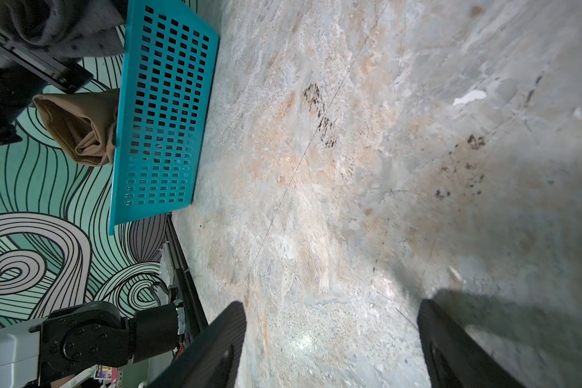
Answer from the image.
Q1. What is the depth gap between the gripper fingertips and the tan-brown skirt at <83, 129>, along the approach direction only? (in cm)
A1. 24.1 centimeters.

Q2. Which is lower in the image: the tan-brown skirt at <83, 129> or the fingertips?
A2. The fingertips.

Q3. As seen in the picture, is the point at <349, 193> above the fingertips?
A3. Yes.

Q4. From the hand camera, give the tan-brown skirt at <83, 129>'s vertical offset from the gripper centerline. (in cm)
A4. Up: 1.5 centimeters.

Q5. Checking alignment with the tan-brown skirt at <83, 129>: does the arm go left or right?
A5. Left.

